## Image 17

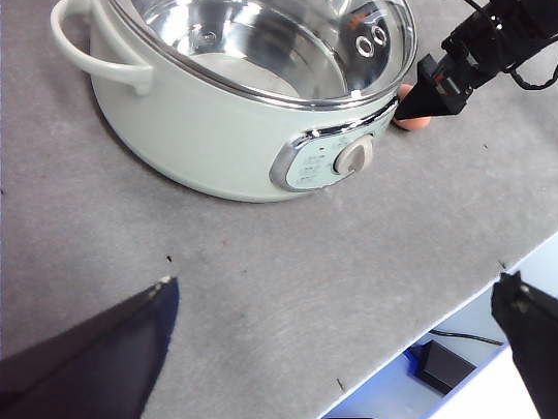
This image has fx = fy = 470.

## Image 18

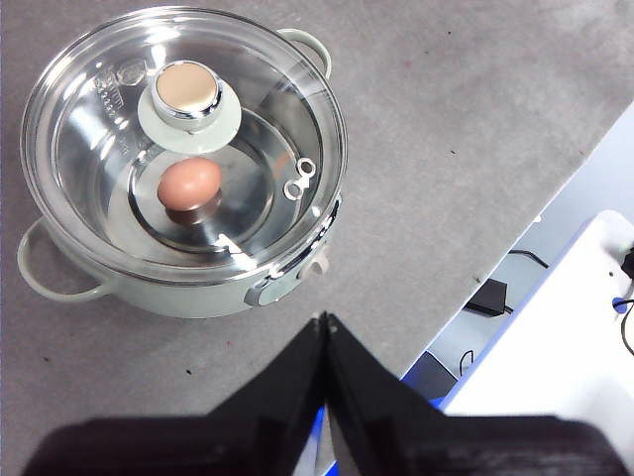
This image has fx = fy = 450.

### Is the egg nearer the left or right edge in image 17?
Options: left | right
right

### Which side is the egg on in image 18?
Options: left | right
left

